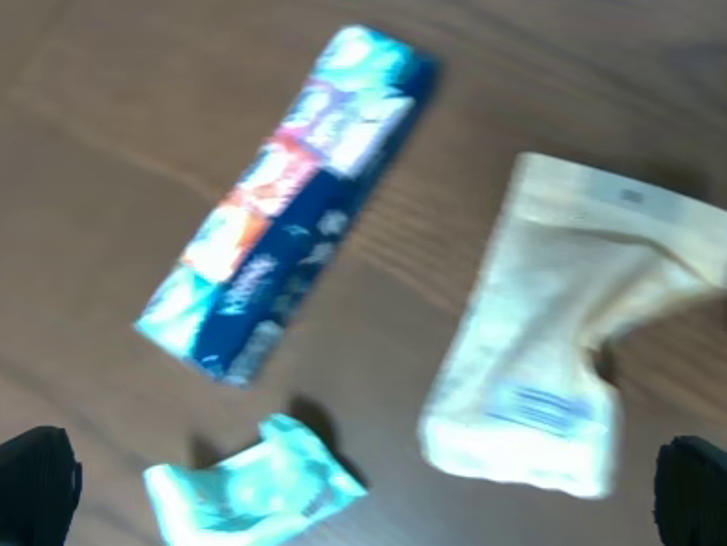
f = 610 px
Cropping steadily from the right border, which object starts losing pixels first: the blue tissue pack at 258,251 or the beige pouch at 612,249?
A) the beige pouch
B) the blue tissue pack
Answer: A)
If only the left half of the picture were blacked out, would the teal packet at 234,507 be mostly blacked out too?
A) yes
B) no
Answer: A)
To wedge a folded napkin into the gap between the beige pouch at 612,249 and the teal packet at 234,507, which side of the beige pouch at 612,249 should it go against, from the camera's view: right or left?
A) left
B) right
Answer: A)
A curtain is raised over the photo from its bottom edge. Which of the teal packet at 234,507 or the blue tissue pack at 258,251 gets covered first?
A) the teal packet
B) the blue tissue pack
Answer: A)
